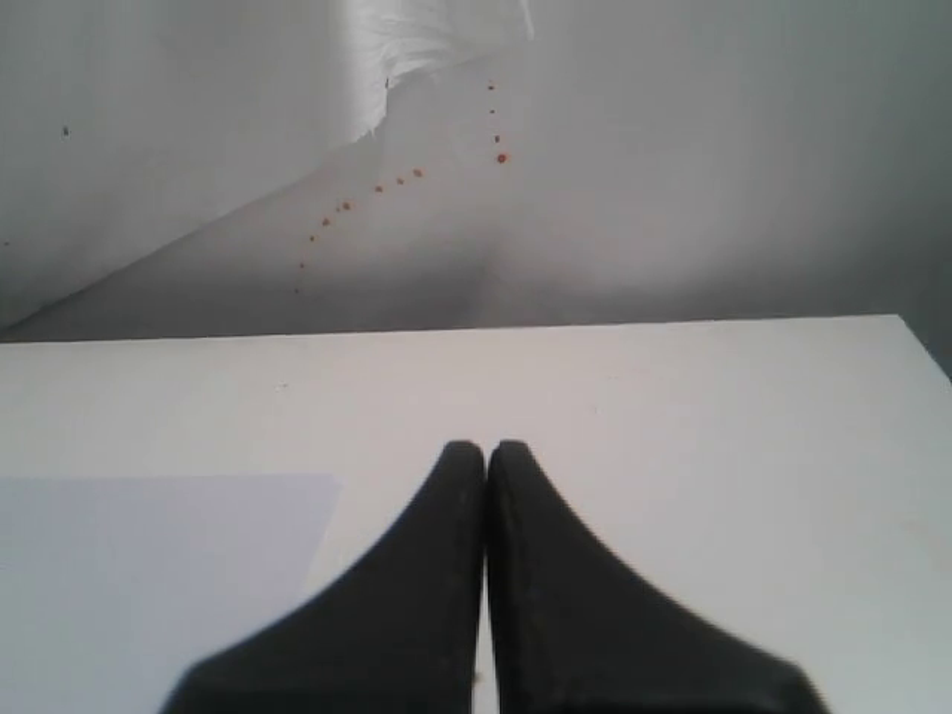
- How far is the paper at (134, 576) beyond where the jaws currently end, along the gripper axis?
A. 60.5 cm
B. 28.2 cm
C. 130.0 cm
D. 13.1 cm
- B. 28.2 cm
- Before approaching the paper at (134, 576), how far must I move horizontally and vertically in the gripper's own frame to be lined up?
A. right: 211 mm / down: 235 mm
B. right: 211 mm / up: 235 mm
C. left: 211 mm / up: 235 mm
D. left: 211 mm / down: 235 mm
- D. left: 211 mm / down: 235 mm
